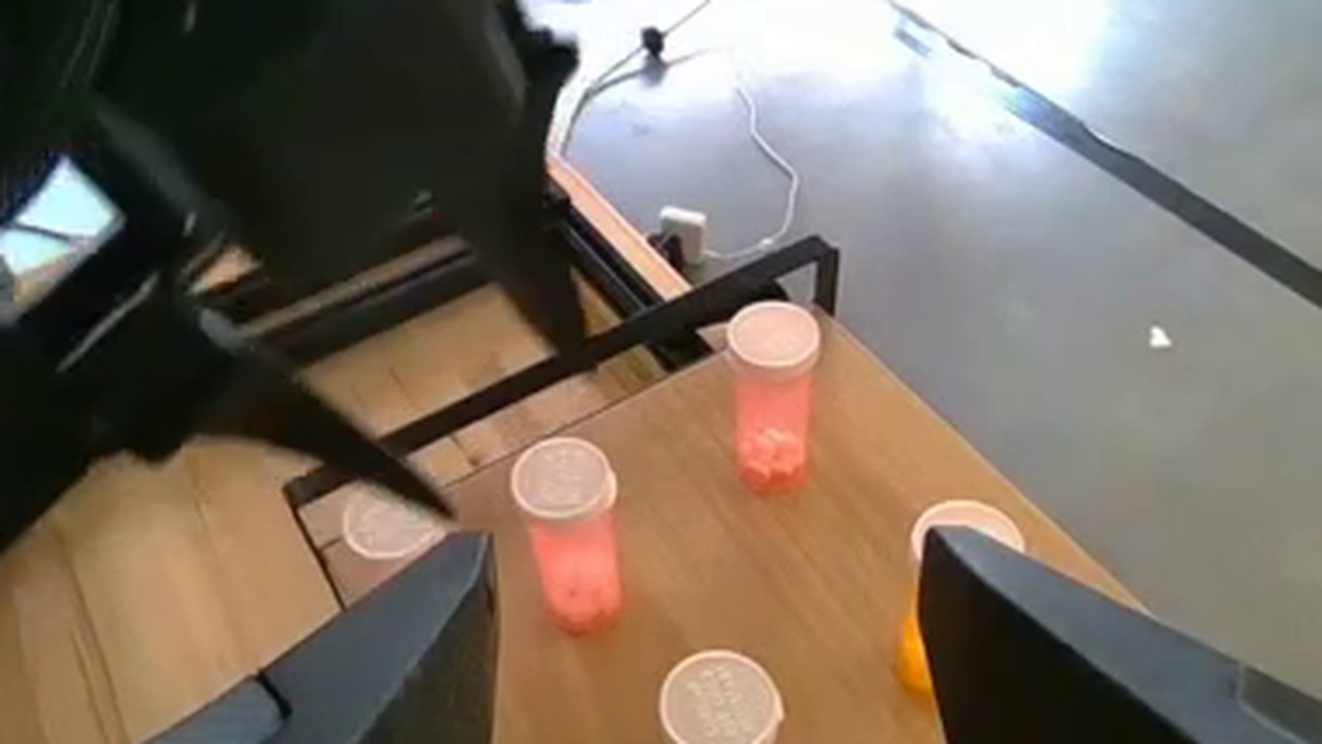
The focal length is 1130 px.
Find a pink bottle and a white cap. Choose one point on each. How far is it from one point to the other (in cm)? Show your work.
Pink bottle: pixel (774, 328), depth ~ 32.6 cm
White cap: pixel (718, 690), depth ~ 25.1 cm
Difference in the image plane ~ 8.7 cm
Depth difference = 32.6 - 25.1 = 7.5 cm
Straight-line distance = sqrt(difference in the image plane**2 + depth difference**2) = sqrt(8.7**2 + 7.5**2) = 11.5 cm
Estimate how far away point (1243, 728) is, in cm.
6.7
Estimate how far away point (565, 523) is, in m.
0.297
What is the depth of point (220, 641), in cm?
51.0
